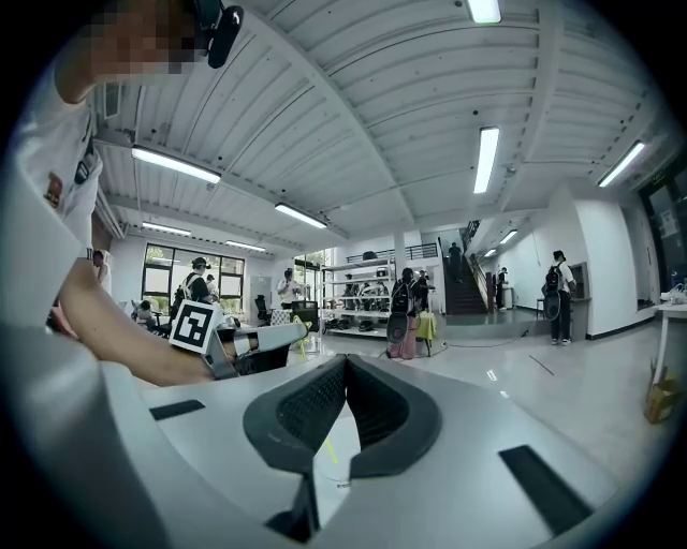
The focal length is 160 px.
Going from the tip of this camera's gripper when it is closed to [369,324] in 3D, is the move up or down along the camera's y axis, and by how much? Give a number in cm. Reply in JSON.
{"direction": "down", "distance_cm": 125.0}

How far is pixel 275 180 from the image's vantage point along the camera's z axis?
2.318 meters

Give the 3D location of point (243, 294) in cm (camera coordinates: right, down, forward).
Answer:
(-358.9, 68.6, 506.5)

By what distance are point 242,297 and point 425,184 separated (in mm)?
6162

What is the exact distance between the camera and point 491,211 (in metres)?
2.659

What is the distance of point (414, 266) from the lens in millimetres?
7342

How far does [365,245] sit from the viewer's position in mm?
5864

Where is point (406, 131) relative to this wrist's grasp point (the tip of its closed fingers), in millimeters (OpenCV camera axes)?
(721, -1762, 1379)

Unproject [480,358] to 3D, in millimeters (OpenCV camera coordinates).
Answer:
(2103, 1320, 1936)

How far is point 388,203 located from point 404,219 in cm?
90.8

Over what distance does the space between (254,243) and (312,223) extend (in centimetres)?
268.8

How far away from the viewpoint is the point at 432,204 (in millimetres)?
3036

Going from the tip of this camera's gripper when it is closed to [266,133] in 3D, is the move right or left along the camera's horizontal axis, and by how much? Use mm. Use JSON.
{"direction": "left", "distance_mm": 937}

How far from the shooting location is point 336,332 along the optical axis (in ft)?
14.099

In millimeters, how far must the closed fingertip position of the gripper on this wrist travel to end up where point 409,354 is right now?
2787

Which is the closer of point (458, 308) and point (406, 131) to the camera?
point (406, 131)

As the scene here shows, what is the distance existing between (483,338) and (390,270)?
8.404 feet

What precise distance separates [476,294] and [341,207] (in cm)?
548.2

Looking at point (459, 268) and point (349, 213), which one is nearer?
point (349, 213)

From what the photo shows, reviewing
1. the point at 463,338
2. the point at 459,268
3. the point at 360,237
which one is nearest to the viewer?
the point at 463,338

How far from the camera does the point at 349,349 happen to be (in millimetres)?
3065

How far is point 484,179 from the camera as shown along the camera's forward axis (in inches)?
61.06

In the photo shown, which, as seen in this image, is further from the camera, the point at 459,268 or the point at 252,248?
the point at 459,268

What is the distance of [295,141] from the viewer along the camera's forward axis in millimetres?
1621

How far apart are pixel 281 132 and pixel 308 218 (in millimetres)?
1549

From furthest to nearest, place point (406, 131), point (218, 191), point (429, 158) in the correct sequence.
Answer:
1. point (218, 191)
2. point (429, 158)
3. point (406, 131)

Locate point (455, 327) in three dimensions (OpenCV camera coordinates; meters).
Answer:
(2.436, 1.180, 3.111)
